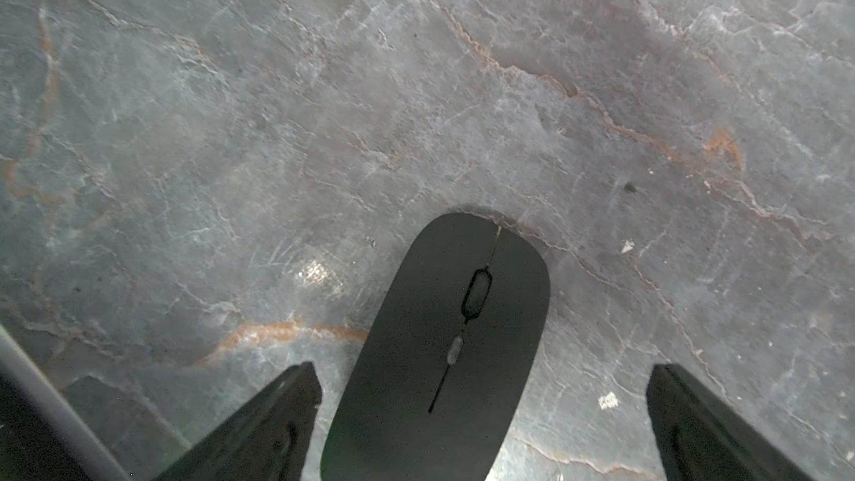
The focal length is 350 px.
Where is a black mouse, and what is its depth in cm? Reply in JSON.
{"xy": [442, 367], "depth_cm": 11.6}
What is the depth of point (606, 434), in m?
0.141
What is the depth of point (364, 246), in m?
0.139
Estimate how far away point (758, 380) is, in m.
0.146
